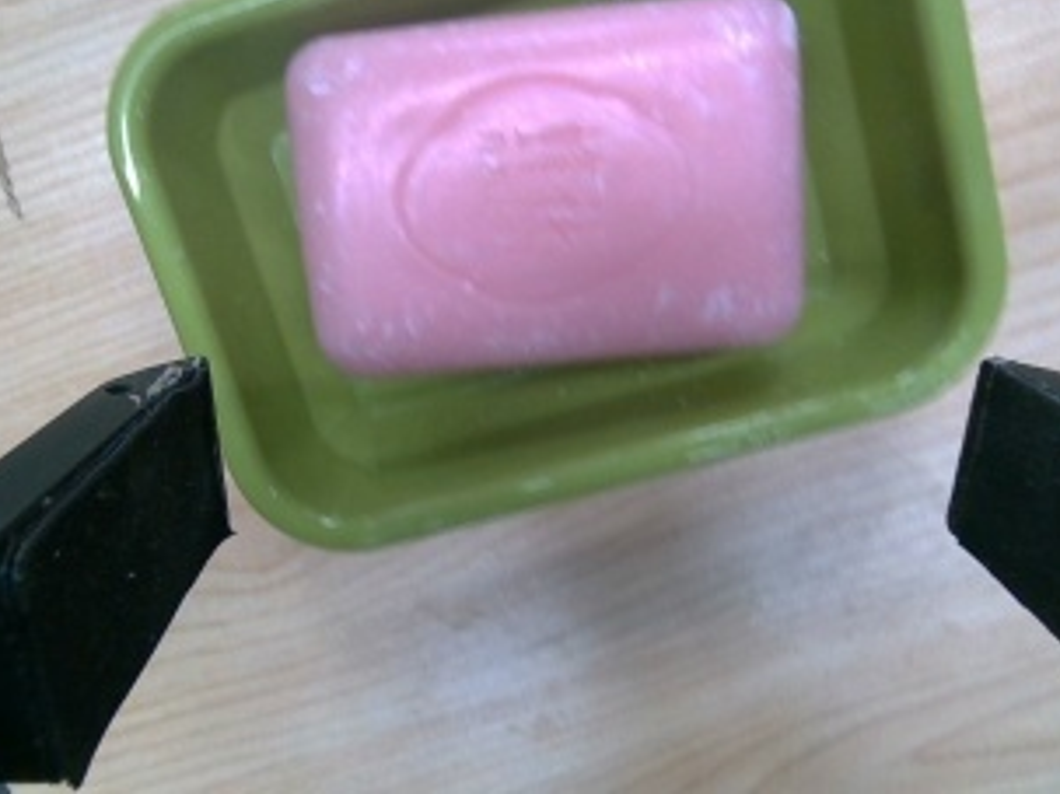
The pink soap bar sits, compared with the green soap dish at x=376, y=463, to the right in the photo.
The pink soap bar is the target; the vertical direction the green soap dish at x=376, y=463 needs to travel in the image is up.
